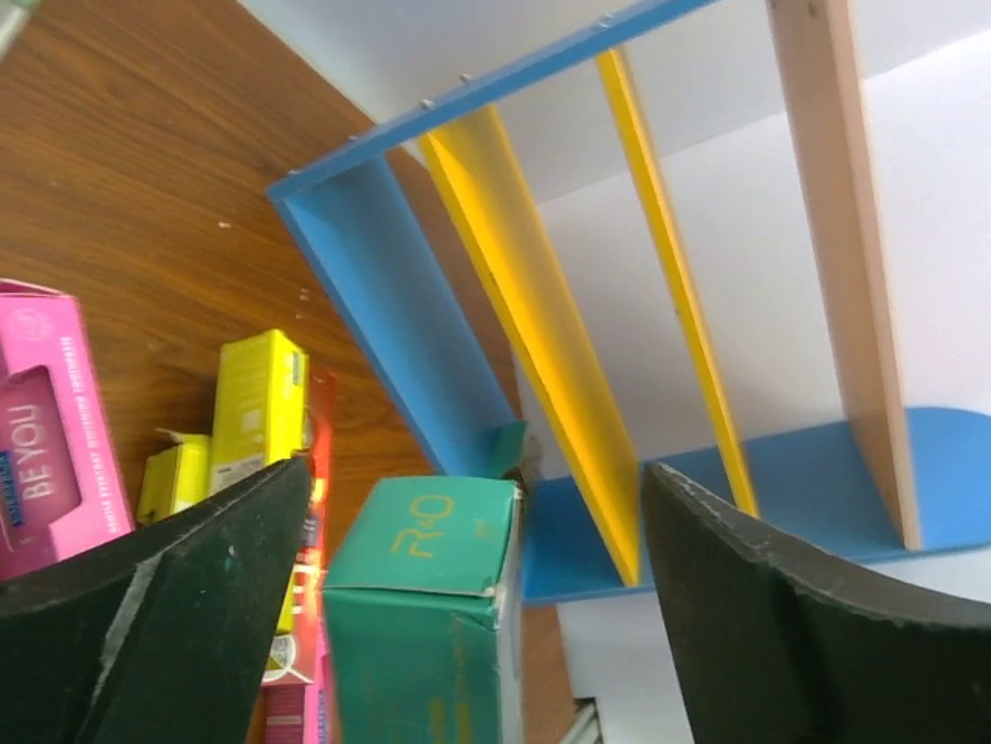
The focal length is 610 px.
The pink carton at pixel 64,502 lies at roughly 24.9 centimetres from the camera.
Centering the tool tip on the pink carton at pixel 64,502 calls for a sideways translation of 17.5 centimetres left.
